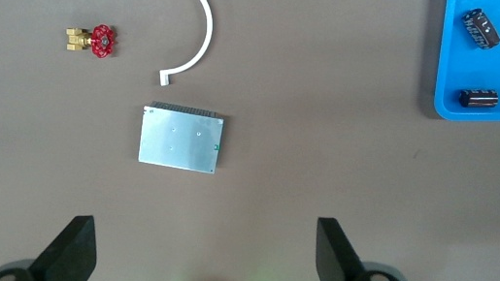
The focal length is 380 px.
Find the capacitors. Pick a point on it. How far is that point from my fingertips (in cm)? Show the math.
Where the fingertips would meet: pixel (205, 238), depth ≈ 16.4 cm
Capacitors: pixel (480, 28), depth ≈ 57.5 cm
Ahead = object depth - fingertip depth = 57.5 - 16.4 = 41.1 cm
Right of the fingertips ≈ 39.7 cm
Down from the fingertips ≈ -16.7 cm
Straight-line distance = sqrt(ahead^2 + right^2 + down^2) = sqrt(41.1^2 + 39.7^2 + (-16.7)^2) = 59.5 cm
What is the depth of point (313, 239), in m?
0.702
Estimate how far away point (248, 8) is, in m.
0.603
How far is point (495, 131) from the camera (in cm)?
64.6
